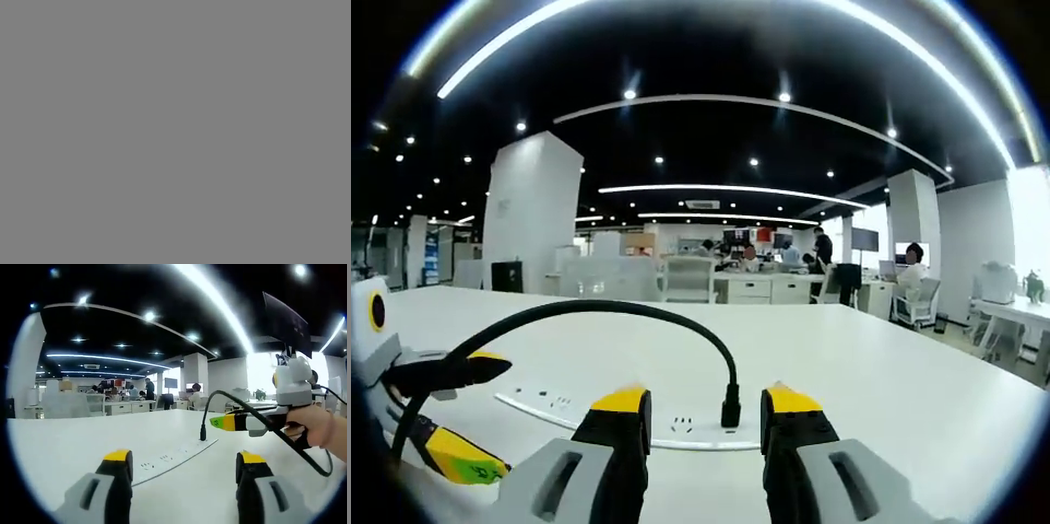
1. From where the camera is, is the white power strip located at (171, 459) the more distant one compared to the USB plug located at (203, 432)? Reply YES or NO.
NO
2. From where the camera is, is the surface at (181, 492) the more distant one compared to the surface at (241, 324)? Reply YES or NO.
NO
3. From where the camera is, is the surface at (153, 438) the more distant one compared to the surface at (164, 339)? Reply YES or NO.
NO
